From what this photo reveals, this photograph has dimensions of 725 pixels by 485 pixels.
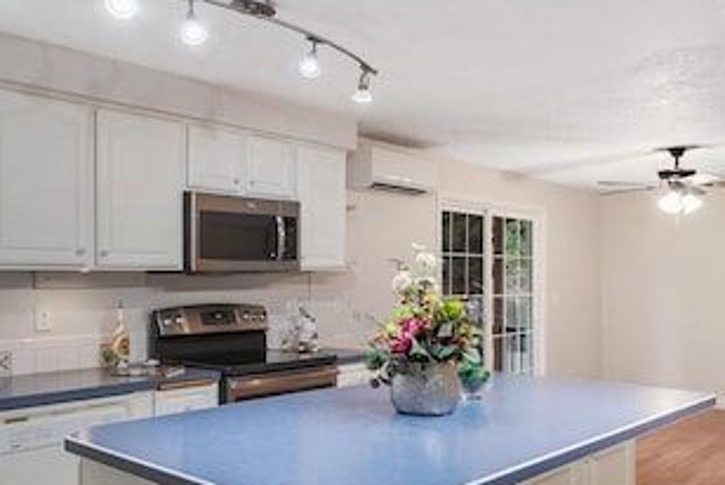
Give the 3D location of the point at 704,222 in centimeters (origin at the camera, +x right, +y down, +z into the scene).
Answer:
(340, -19, 721)

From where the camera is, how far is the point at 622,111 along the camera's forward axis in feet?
13.8

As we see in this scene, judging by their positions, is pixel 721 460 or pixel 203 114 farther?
pixel 721 460

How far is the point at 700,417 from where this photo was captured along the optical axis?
6407 mm

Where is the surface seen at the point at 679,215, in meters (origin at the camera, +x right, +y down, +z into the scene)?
(3.19, -0.26, 7.32)

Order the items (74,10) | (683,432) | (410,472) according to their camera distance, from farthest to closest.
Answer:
(683,432) > (74,10) > (410,472)

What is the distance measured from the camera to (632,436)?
2036 mm

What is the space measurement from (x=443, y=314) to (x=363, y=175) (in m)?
2.61

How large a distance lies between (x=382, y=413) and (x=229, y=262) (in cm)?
173

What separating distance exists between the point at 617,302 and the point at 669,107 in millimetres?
4036

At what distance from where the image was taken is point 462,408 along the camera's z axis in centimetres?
228

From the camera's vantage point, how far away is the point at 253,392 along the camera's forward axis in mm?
3402

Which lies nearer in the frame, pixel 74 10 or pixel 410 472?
pixel 410 472

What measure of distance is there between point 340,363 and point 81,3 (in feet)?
7.29

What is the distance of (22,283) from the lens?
3.29m

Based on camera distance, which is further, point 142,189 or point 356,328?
point 356,328

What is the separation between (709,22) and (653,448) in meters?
3.56

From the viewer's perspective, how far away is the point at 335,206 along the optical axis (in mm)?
4374

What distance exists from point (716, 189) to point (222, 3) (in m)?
5.97

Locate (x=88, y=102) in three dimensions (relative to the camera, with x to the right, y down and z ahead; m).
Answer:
(-1.22, -0.62, 3.24)

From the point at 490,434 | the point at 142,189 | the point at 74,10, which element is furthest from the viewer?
the point at 142,189

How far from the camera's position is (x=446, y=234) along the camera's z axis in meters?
5.89

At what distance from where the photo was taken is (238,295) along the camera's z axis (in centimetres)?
415
